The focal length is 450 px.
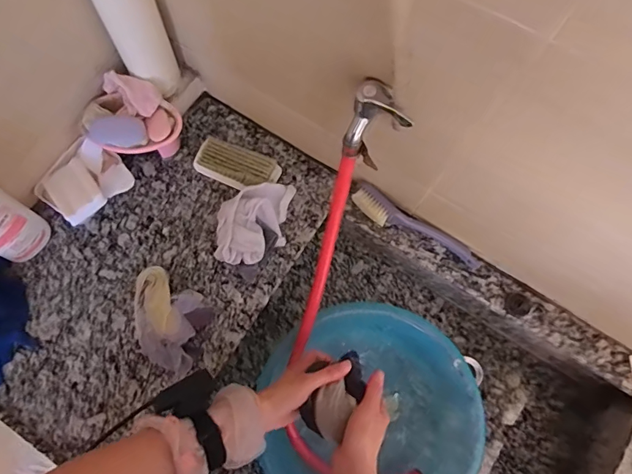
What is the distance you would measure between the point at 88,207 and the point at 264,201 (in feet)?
0.860

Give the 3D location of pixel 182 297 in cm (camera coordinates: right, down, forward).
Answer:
(-19.5, 8.8, 63.6)

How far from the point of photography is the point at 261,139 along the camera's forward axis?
2.541ft

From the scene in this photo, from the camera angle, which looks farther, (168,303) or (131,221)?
(131,221)

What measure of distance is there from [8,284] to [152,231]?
21.9 cm

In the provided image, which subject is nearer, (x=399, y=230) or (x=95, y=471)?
(x=95, y=471)

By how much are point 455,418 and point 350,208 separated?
396mm

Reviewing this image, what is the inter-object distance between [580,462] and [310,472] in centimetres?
45.5

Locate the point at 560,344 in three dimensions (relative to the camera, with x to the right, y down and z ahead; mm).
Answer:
(368, 163, 705)

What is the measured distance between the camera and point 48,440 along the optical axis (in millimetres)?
599

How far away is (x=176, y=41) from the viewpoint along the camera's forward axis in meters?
0.686

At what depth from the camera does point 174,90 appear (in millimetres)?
715

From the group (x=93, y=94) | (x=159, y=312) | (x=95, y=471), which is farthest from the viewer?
(x=93, y=94)

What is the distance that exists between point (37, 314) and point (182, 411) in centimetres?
31.6

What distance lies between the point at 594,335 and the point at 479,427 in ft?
0.737

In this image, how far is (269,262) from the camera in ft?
2.310

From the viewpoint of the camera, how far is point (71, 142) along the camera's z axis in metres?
0.689

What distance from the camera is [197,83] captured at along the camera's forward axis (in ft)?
2.442

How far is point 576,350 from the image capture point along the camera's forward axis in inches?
27.60

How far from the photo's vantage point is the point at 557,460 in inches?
31.79

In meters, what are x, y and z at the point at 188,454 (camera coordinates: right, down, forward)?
(-0.133, 0.225, 0.451)

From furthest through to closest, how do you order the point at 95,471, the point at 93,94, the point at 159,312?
the point at 93,94, the point at 159,312, the point at 95,471

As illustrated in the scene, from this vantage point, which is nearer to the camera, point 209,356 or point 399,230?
point 209,356
